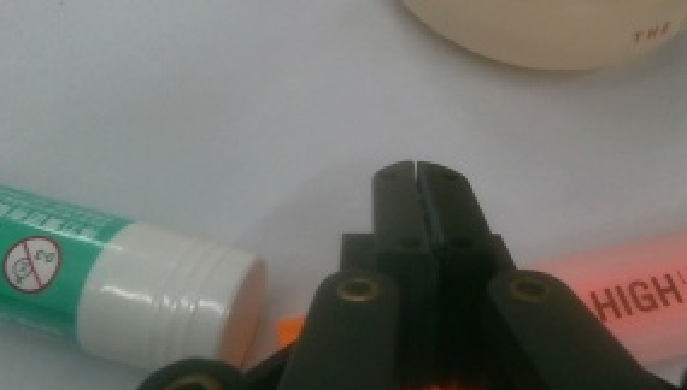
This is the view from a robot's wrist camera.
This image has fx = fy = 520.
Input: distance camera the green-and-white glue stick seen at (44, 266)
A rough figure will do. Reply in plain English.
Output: Looks like 93 millimetres.
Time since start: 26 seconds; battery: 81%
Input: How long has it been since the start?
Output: 26 seconds
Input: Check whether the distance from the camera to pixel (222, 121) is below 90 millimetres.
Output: no
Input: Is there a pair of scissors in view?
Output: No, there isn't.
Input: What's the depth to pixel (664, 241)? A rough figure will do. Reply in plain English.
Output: 111 millimetres from the camera.
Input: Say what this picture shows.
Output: A black gripper is above a pale surface with a green and white tube, a pink object with lettering and a cream-coloured rounded object around it.
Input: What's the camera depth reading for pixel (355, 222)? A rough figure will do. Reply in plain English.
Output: About 124 millimetres.
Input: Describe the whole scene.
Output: A black gripper with its jaws closed reaches in from the bottom over a pale, plain surface. A green tube with a white end lies on the left, and a pink marker-like object with dark lettering lies on the right, partly behind the gripper. At the top right is the edge of a rounded cream-coloured object with some lettering on it.
